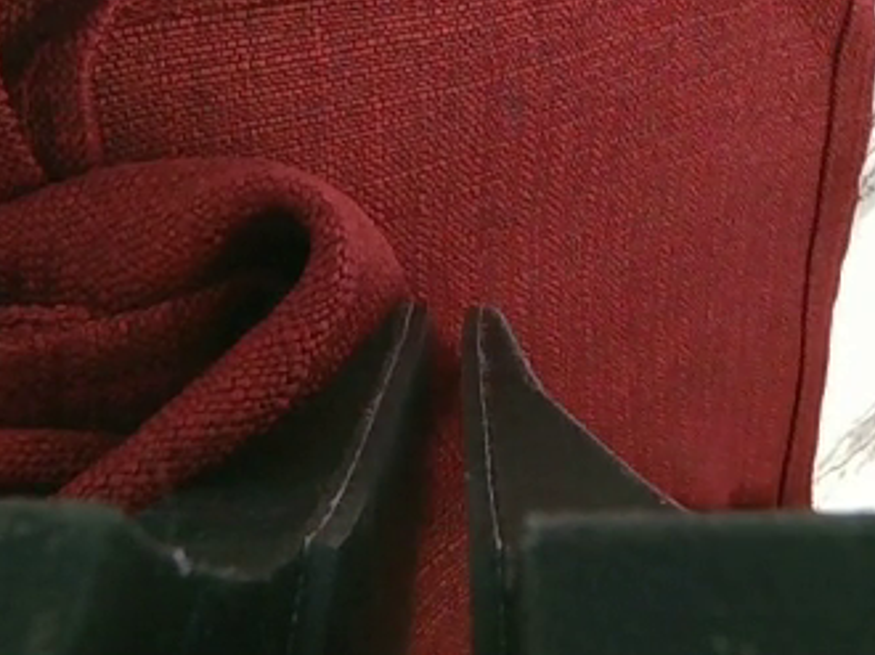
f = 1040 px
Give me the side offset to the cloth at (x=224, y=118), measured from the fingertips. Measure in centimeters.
Roughly 2.5 centimeters to the left for the cloth.
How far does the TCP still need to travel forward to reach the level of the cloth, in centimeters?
It's 0.5 centimeters.
